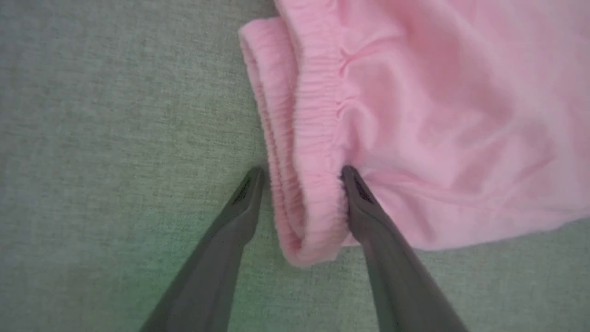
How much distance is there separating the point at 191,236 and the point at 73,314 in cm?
6.2

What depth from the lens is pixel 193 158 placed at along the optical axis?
0.095 metres

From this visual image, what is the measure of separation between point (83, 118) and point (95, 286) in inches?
2.77

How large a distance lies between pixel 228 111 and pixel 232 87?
0.010m

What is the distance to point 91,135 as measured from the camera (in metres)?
0.091

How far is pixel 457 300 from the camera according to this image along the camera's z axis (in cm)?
11.2

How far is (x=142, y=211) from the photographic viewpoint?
9.3 cm

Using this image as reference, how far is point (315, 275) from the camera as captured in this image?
0.103 metres

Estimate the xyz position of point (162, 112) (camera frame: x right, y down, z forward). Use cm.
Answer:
(-5.4, -1.9, 9.3)

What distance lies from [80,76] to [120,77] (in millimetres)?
16

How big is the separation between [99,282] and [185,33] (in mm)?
112

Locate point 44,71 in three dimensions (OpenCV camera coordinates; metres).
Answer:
(-0.103, -0.036, 0.089)

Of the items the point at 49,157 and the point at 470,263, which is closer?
the point at 49,157

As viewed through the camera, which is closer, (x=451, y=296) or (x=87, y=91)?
(x=87, y=91)

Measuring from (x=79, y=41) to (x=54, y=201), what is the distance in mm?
67

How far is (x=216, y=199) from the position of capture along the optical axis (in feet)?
0.315

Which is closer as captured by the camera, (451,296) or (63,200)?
(63,200)

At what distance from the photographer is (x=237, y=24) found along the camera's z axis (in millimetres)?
98

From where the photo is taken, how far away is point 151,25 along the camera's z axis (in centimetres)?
9.4

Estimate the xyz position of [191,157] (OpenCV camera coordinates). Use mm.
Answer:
(-42, 0, 95)

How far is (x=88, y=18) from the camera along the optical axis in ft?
0.301
